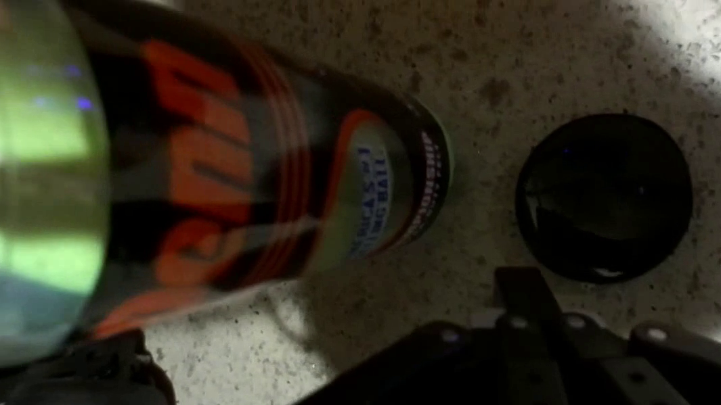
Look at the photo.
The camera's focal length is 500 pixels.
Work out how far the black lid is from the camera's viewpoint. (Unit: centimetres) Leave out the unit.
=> 22.0
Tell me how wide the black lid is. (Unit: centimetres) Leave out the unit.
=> 7.4
